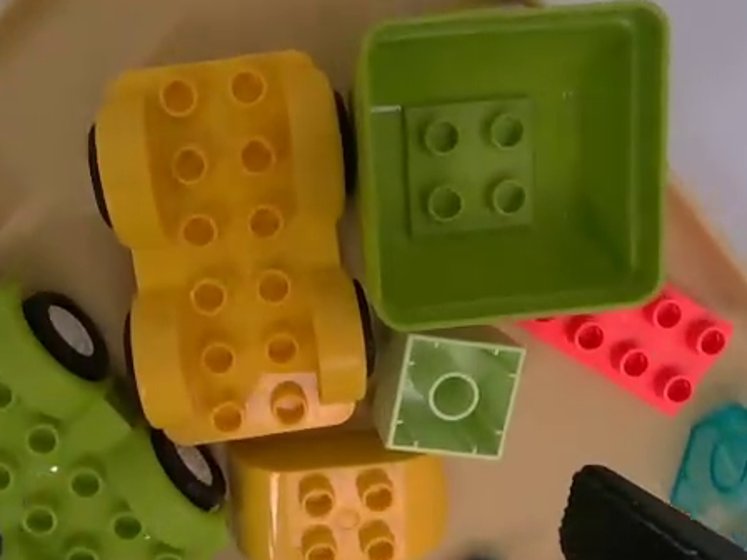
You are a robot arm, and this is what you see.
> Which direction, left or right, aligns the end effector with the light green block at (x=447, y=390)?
Hmm, right.
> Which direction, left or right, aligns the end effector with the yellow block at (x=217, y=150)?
Hmm, left.
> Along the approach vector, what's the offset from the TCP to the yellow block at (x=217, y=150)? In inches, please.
Around 3.4 inches forward.
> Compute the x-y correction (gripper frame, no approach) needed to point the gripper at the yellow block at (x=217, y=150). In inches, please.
It's 0.6 inches left and 1.2 inches up in the gripper's frame.
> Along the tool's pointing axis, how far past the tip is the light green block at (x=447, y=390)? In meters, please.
About 0.074 meters, forward only.
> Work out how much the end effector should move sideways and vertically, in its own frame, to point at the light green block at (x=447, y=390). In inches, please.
Move 1.8 inches right and 1.3 inches down.
